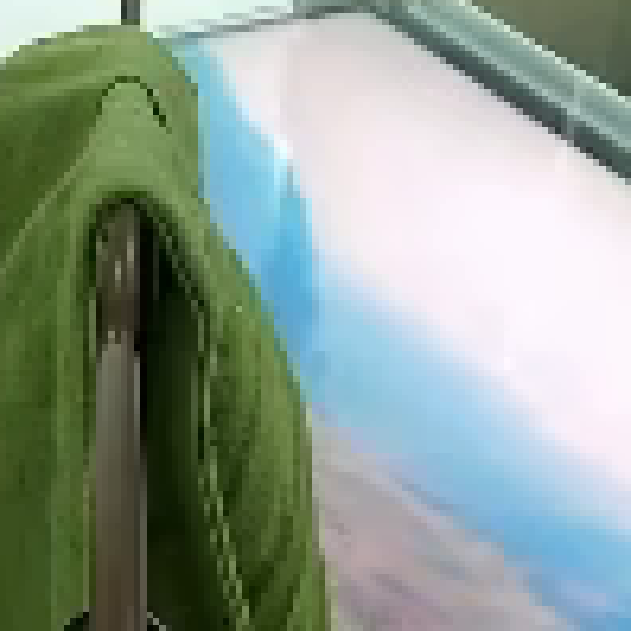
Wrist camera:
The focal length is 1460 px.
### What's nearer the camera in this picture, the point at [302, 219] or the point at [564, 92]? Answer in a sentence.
Of the point at [302, 219] and the point at [564, 92], the lower depth value goes to the point at [302, 219].

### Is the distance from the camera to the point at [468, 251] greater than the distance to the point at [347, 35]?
Nope.

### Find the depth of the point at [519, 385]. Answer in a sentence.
The point at [519, 385] has a depth from the camera of 905 mm.

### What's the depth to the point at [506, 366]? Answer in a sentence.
The image puts the point at [506, 366] at a depth of 919 mm.

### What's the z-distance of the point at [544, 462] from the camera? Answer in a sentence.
The camera's distance to the point at [544, 462] comes out to 845 mm.

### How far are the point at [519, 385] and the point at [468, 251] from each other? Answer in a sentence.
The actual distance between the point at [519, 385] and the point at [468, 251] is close to 149 mm.

